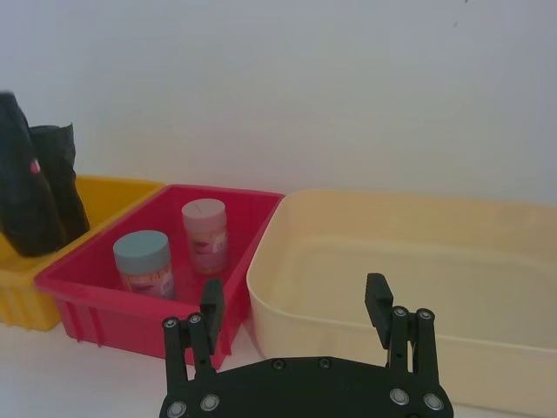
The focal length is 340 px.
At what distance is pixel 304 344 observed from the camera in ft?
0.84

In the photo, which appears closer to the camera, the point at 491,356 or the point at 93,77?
the point at 491,356

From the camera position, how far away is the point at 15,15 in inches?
20.54

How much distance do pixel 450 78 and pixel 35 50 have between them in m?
0.62

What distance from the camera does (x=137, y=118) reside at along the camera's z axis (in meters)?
0.55

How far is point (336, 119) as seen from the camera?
478 millimetres

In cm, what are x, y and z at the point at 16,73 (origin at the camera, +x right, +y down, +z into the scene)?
(-44.2, -22.7, 56.7)

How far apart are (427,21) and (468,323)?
0.34m

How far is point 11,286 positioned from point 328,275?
1.068ft

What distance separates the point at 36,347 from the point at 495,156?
0.57 metres

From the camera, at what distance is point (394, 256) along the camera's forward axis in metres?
0.45

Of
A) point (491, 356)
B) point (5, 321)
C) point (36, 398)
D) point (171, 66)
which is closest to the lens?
point (491, 356)

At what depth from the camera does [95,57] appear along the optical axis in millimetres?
521

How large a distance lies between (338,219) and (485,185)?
0.20 m

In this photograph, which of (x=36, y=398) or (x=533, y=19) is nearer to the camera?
(x=36, y=398)

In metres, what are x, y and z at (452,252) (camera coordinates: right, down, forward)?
(0.225, 0.058, 0.445)

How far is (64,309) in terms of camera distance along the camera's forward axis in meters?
0.31

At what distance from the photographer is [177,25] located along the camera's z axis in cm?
47.9

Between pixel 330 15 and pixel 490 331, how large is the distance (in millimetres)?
401

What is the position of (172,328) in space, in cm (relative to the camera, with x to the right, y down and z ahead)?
(-4.5, 5.0, 14.2)

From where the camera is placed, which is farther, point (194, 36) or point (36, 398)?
point (194, 36)

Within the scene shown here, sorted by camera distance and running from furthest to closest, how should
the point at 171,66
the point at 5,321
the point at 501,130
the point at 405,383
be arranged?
the point at 171,66 → the point at 501,130 → the point at 5,321 → the point at 405,383

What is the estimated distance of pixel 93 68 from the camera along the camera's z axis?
531 millimetres
